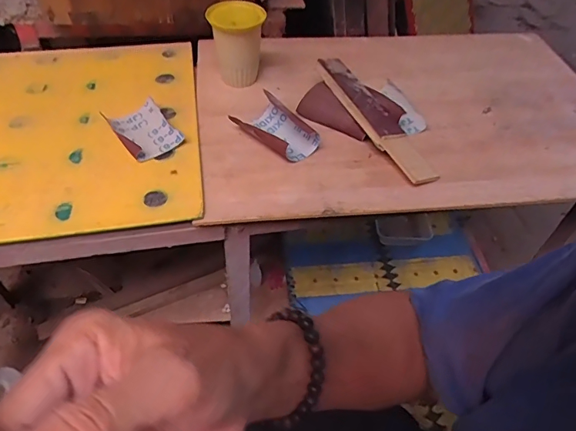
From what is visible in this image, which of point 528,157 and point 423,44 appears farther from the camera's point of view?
point 423,44

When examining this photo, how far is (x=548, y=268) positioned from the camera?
10.81 inches

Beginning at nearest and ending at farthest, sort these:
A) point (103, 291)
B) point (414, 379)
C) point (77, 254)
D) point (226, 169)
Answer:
point (414, 379) → point (77, 254) → point (226, 169) → point (103, 291)

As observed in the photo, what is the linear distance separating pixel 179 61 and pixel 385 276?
550 mm

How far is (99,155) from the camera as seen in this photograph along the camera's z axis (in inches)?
21.82

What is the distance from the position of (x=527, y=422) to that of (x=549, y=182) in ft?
1.319

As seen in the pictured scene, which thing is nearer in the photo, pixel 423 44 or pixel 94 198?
pixel 94 198

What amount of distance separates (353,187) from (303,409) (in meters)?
0.312

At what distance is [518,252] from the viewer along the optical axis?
1255mm

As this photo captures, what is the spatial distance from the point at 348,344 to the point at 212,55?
21.35 inches

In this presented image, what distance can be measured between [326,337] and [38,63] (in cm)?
66.0

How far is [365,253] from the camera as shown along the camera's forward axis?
0.915 m

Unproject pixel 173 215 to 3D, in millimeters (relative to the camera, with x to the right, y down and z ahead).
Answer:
(-125, 0, 491)

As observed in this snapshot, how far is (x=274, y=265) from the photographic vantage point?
35.79 inches

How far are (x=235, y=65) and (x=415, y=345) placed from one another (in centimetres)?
46.7

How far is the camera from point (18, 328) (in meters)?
1.029

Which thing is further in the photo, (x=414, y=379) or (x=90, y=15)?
(x=90, y=15)

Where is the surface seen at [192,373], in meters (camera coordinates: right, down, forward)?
(-0.036, 0.060, 0.171)

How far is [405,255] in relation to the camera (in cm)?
92.6

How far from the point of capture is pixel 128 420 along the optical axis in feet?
0.496

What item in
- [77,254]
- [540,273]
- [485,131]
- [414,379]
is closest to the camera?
[540,273]

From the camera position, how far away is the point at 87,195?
508 mm

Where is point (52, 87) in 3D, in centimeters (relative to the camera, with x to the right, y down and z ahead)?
(-34.4, -18.7, 65.4)
